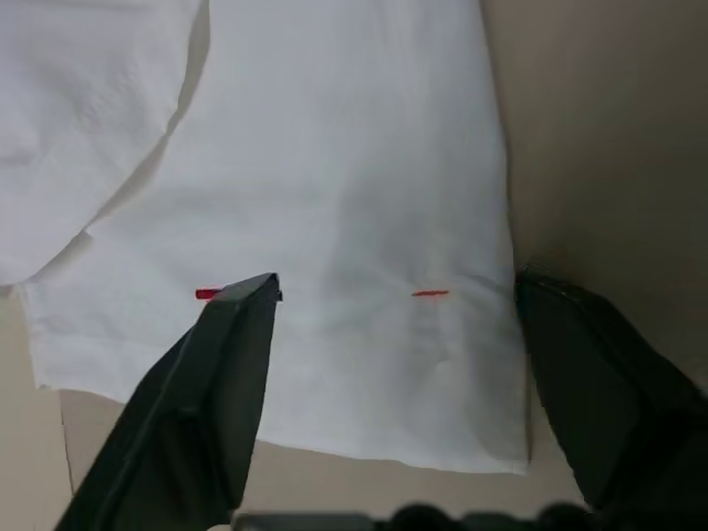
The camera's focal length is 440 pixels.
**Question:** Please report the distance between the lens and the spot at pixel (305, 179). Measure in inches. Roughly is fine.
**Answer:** 5 in.

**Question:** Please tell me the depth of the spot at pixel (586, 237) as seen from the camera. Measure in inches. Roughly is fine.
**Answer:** I'd say 3 in.

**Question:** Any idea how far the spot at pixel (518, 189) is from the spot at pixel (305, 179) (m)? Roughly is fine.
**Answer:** The distance is about 0.05 m.

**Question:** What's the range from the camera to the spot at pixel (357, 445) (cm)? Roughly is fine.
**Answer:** Approximately 12 cm.

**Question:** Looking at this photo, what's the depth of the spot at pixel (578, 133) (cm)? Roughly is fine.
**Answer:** The depth is 8 cm.

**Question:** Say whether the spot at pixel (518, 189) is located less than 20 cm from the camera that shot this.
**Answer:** Yes

